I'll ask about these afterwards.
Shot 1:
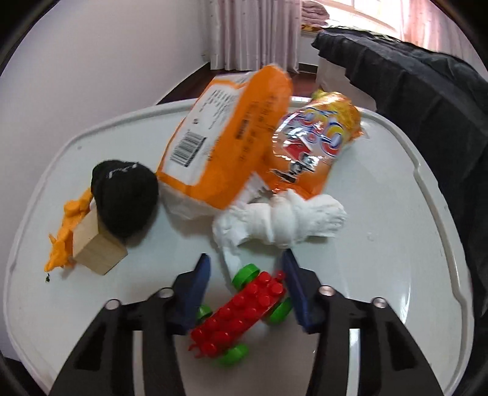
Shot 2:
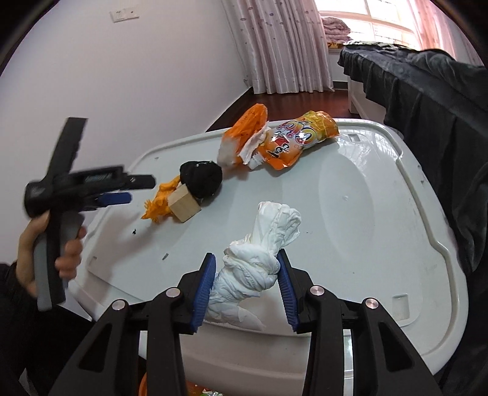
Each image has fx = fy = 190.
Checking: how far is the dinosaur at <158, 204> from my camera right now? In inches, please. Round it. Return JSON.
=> {"answer_in": 10}
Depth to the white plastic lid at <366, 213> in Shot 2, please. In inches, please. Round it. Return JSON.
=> {"answer_in": 7}
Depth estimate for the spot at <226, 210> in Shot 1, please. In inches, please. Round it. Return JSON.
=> {"answer_in": 4}
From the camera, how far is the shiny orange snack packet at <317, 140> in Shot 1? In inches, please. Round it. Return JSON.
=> {"answer_in": 5}
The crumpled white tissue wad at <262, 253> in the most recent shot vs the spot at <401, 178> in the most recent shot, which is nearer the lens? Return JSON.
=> {"answer": "crumpled white tissue wad at <262, 253> in the most recent shot"}
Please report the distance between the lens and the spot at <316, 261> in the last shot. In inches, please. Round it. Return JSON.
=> {"answer_in": 7}
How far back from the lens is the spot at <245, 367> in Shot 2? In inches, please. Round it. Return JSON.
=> {"answer_in": 5}
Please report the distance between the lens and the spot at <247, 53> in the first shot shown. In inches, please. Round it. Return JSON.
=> {"answer_in": 47}
